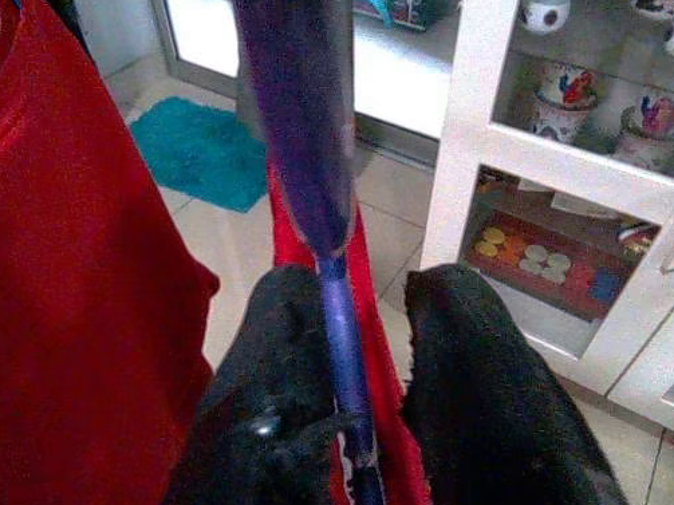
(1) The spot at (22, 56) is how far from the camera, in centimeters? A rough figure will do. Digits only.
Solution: 24
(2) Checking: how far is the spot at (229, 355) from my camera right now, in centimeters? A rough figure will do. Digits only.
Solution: 8
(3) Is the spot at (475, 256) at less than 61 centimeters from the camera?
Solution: No
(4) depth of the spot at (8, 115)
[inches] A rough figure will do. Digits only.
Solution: 9
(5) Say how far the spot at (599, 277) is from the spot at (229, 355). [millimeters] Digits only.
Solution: 934
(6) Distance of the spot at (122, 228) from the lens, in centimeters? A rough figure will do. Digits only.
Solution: 30
